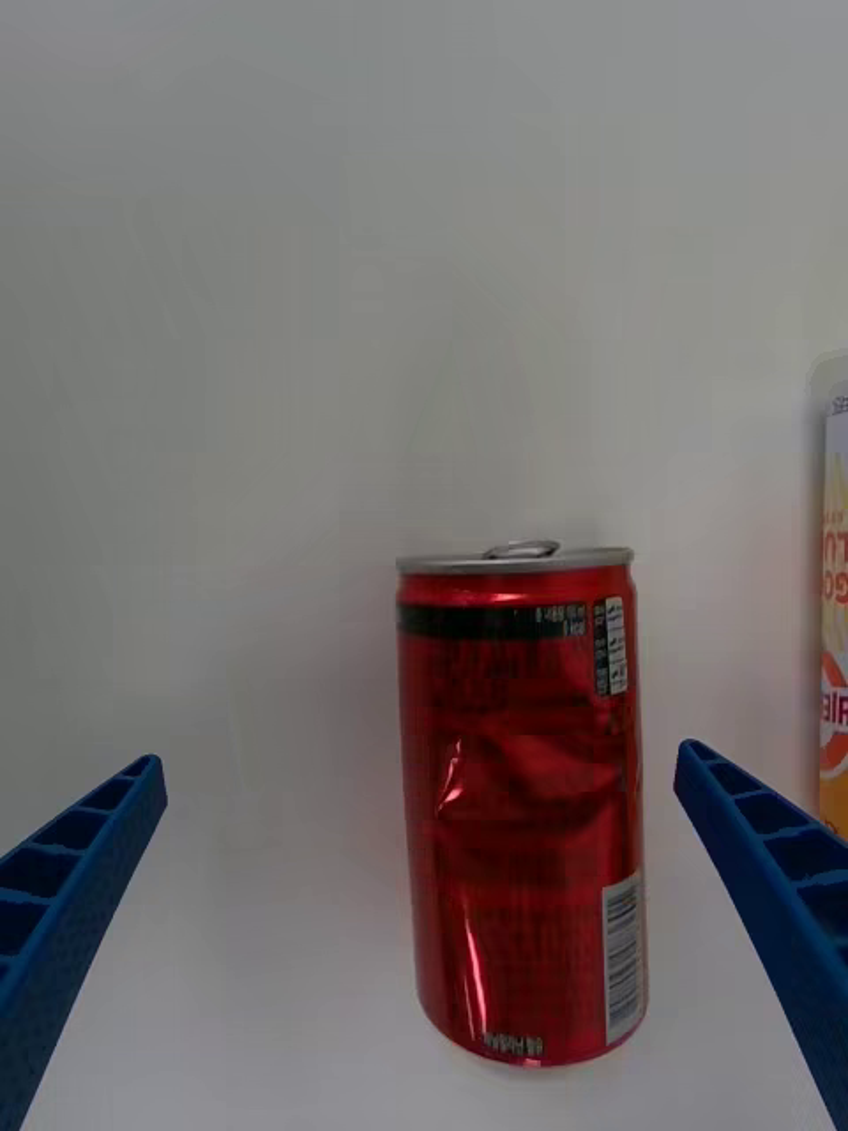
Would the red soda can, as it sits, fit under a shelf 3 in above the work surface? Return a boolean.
True

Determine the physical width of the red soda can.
1.9 in

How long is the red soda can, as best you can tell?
4.5 in

